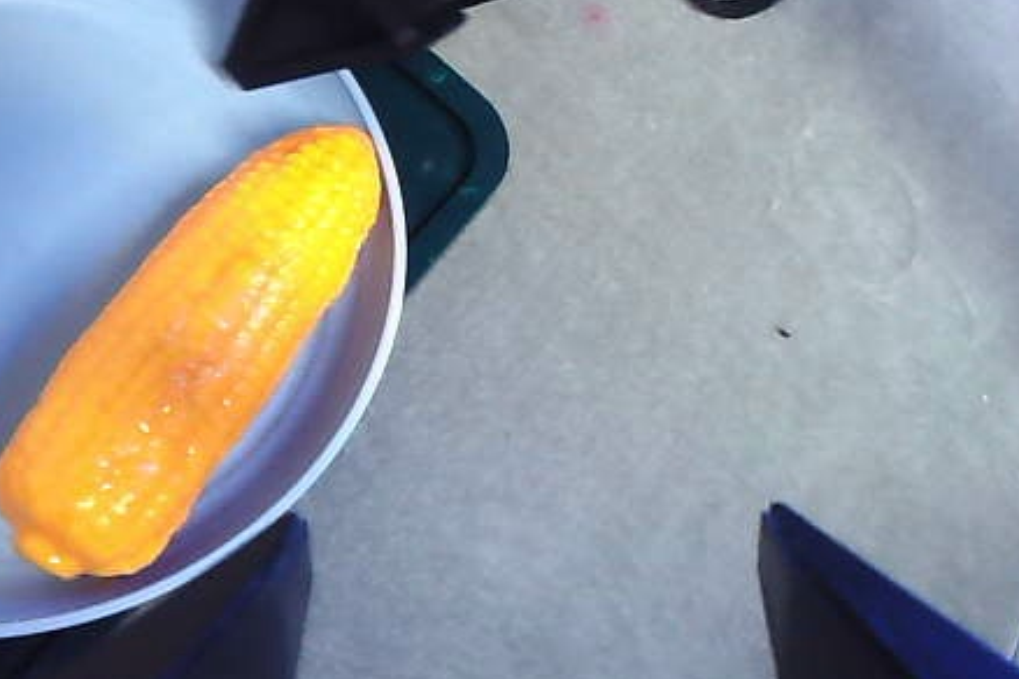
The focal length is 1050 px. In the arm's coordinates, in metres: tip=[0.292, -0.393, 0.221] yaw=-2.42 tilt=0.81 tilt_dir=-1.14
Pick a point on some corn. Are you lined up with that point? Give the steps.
Corn: at (166, 377)
Where the gripper would land, going straight down: (343, 662)
Error right in the picture: about -0.053 m
Error up in the picture: about 0.060 m
Picture right, in the arm's axes = (cos(yaw), sin(yaw)) = (cos(-2.42), sin(-2.42)) = (-0.751, -0.661)
Picture up, in the arm's axes = (-sin(yaw), cos(yaw)) = (0.661, -0.751)
Move = error right * picture right + error up * picture up = -0.053 * (-0.751, -0.661) + 0.060 * (0.661, -0.751) = (0.079, -0.010) m
New position = tip + move = (0.292, -0.393) + (0.079, -0.010) = (0.371, -0.403) m
Length of the move = sqrt(0.079^2 + (-0.010)^2) = 0.080 m
Lined up (within 0.02 m)? 0.080 >= 0.02, so no
